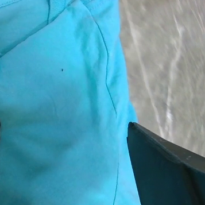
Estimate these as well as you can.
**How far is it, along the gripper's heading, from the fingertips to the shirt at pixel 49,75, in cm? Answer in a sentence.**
The shirt at pixel 49,75 lies ahead of the gripper tips, along the gripper axis, by 5.4 centimetres.

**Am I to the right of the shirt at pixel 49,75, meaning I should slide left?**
Yes

